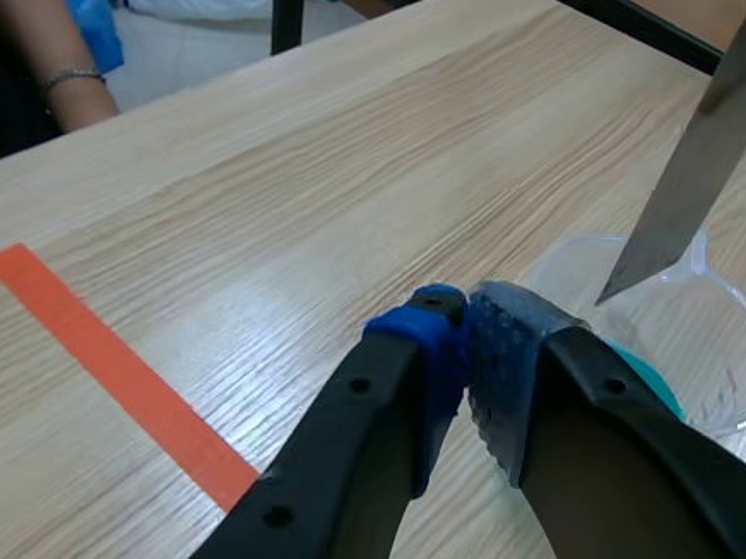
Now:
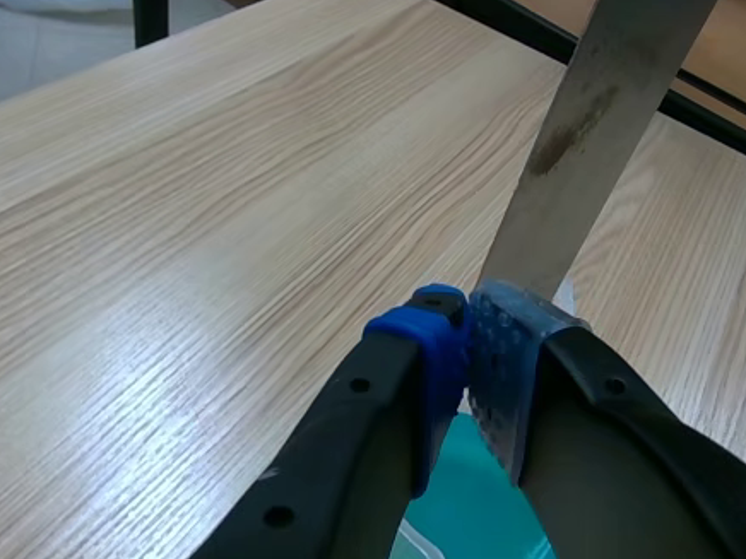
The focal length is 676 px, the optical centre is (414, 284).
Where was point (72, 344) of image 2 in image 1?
[279, 264]
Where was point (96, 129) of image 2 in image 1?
[287, 102]
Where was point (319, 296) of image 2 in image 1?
[472, 245]
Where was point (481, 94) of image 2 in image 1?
[611, 89]
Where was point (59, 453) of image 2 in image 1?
[274, 342]
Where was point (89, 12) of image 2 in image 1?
[228, 21]
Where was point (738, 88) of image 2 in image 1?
out of view
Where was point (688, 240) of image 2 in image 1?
out of view
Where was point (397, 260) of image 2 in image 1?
[538, 222]
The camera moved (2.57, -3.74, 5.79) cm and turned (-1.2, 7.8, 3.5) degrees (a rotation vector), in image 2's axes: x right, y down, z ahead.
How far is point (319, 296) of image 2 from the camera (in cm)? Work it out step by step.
Match in image 1: (472, 245)
Lens distortion: small
With the camera's turn undone = (472, 245) rotated by (1.2, -7.8, -3.5) degrees = (377, 230)
Disparity in y = 230 − 296 = -66 px
Pixels from centre = 230 − 284 = -54 px
Depth = (focal length × move down − pixels from centre × move ahead) / disparity = (676 × (-3.74) − (-54) × 5.79) / (-66) = (-2528.24 − (-312.66)) / (-66) = -2215.58 / (-66) = 33.6 cm
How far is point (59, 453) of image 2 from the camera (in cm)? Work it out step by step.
Match in image 1: (274, 342)
Lens distortion: small
With the camera's turn undone = (274, 342) rotated by (1.2, -7.8, -3.5) degrees = (179, 341)
Disparity in x = 179 − 59 = 120 px
Pixels from centre = 179 − 414 = -235 px
Depth = (focal length × move right − pixels from centre × move ahead) / disparity = (676 × 2.57 − (-235) × 5.79) / 120 = (1737.32 − (-1360.65)) / 120 = 3097.97 / 120 = 25.8 cm
